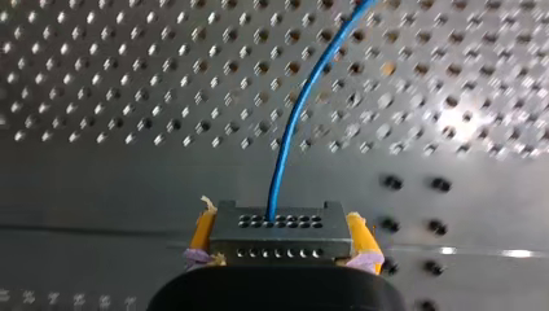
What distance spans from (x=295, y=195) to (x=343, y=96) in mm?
73

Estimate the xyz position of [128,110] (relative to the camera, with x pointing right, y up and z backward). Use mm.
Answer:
(-99, 37, -263)

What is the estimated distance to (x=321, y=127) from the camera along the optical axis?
256mm

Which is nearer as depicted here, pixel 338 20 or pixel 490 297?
pixel 338 20

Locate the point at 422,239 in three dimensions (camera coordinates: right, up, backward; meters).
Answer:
(0.099, -0.049, -0.265)

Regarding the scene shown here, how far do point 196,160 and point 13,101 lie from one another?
13.1cm

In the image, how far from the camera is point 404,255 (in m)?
0.268

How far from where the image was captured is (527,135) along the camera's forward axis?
247 mm

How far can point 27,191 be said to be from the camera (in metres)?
0.280

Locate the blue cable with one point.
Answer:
(291,130)

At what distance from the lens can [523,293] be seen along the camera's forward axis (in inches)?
10.52

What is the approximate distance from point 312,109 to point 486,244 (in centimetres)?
14.7

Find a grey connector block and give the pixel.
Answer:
[279,240]

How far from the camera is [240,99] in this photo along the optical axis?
25.6 cm

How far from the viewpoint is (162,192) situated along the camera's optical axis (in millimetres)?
273

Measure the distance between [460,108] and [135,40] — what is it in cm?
21.3

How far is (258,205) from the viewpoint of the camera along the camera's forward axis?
0.885 feet

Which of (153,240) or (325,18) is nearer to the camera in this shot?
(325,18)
